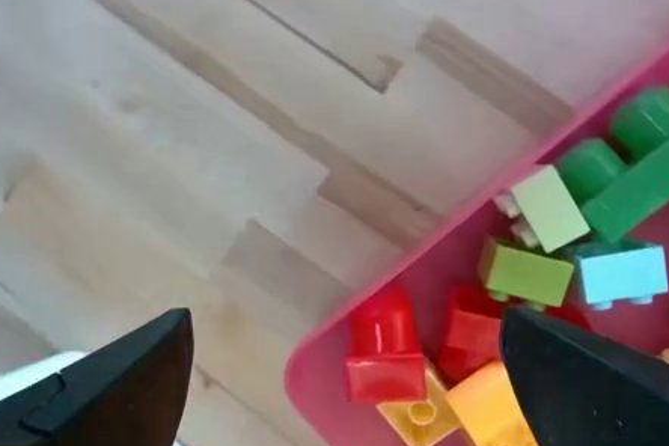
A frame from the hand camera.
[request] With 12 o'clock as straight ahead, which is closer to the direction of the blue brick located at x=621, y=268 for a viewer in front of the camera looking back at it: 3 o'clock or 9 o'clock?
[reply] 9 o'clock
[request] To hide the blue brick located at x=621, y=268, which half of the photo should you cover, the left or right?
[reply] right
